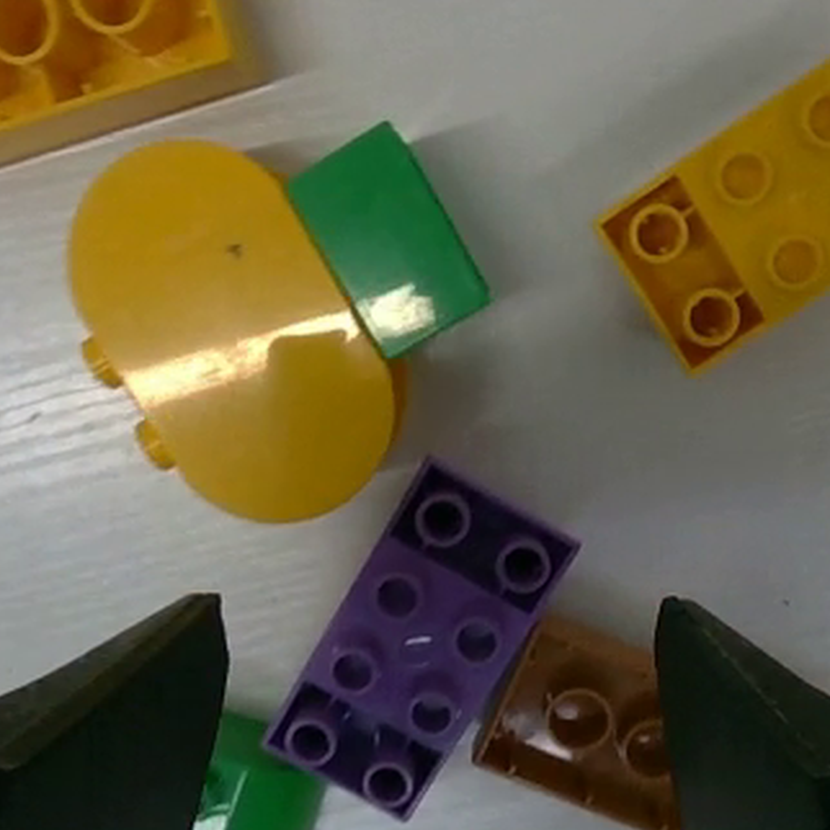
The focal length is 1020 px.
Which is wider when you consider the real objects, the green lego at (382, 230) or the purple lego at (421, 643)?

The purple lego

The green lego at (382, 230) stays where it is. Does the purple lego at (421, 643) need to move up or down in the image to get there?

Up

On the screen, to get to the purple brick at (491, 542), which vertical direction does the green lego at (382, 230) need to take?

Down

